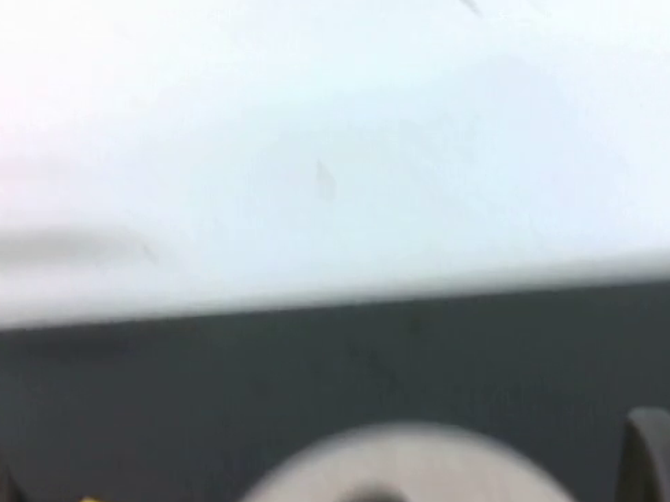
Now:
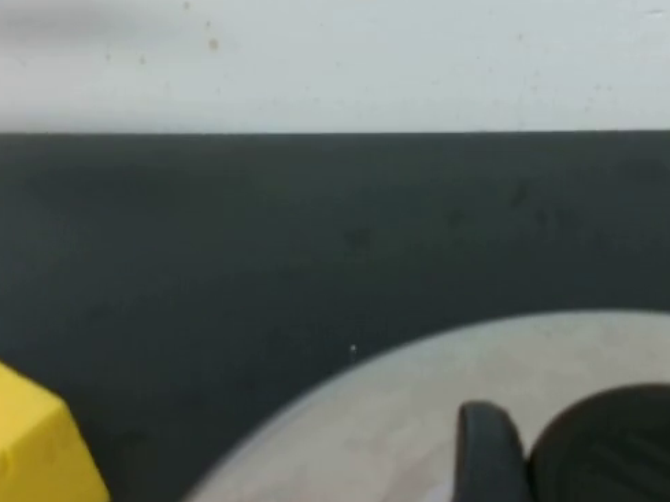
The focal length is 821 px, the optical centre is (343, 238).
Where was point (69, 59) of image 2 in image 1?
[47, 270]
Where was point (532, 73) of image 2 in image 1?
[341, 259]
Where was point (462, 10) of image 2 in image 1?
[295, 230]
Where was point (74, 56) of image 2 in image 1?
[51, 269]
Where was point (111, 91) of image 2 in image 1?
[77, 286]
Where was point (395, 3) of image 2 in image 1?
[256, 228]
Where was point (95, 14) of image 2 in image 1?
[64, 244]
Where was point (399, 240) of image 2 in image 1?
[272, 381]
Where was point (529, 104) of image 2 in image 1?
[343, 275]
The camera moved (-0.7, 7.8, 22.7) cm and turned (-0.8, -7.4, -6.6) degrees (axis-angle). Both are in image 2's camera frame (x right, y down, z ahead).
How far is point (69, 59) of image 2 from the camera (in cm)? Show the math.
Same point in image 1: (47, 270)
Lens distortion: small
With the camera's turn undone = (47, 270) rotated by (0.8, 7.4, 6.6) degrees = (161, 231)
Shift in y = 231 - 59 = 172 px
Pixels from centre = 231 - 238 = -7 px
Depth = (focal length * move down - pixels from centre * move ahead) / shift = (821 * 7.8 - (-7) * 22.7) / 172 = (6403.8 - (-158.9)) / 172 = 6562.7 / 172 = 38.2 cm
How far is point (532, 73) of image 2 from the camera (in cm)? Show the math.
Same point in image 1: (341, 259)
Lens distortion: small
With the camera's turn undone = (341, 259) rotated by (0.8, 7.4, 6.6) degrees = (446, 253)
Shift in y = 253 - 73 = 180 px
Pixels from centre = 253 - 238 = 15 px
Depth = (focal length * move down - pixels from centre * move ahead) / shift = (821 * 7.8 - 15 * 22.7) / 180 = (6403.8 - 340.5) / 180 = 6063.3 / 180 = 33.7 cm
